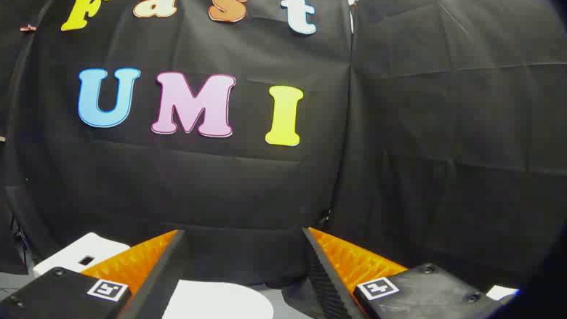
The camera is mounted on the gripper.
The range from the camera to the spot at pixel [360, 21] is 102.6 cm.
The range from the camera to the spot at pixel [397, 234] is 84.7 cm.
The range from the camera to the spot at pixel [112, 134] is 84.1 cm.
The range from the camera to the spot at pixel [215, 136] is 97.9 cm.
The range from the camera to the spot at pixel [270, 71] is 100.9 cm.
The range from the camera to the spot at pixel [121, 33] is 76.9 cm.
